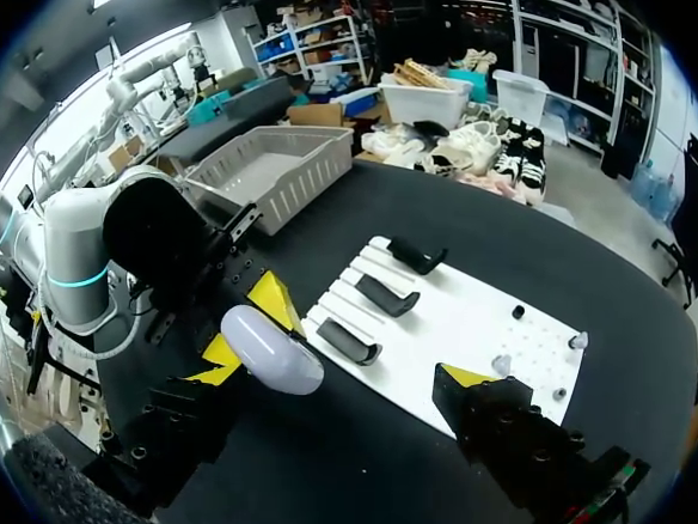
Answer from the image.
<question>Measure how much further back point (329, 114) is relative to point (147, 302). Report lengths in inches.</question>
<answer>The gap is 38.1 inches.</answer>
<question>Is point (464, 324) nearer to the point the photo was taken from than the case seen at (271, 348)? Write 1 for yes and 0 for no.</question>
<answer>0</answer>
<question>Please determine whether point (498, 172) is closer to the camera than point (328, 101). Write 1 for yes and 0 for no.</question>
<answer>1</answer>
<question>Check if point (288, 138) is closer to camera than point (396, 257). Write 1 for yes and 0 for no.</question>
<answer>0</answer>
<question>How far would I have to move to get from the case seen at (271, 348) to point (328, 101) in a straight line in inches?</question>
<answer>I get 137.4 inches.</answer>
